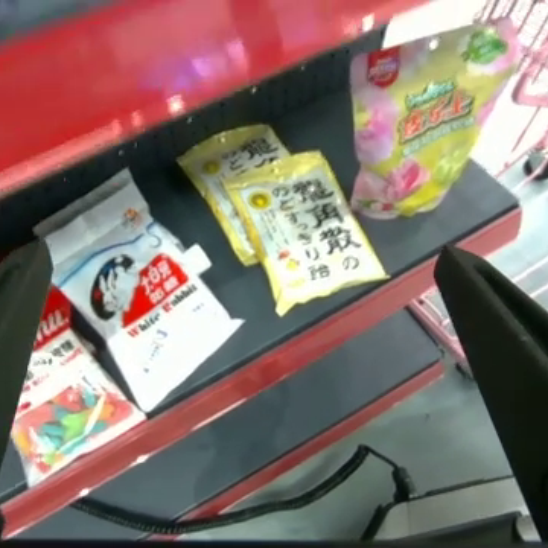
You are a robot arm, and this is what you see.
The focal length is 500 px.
**Question:** To slide the white snack bag near column 127, row 280 toward the centre of the photo, which side of it should you push on, right or left?
**Answer:** Left.

**Question:** If an object at the centre and the white snack bag near column 127, row 280 were listed from right to left, would the white snack bag near column 127, row 280 be listed after or before the centre object?
**Answer:** After.

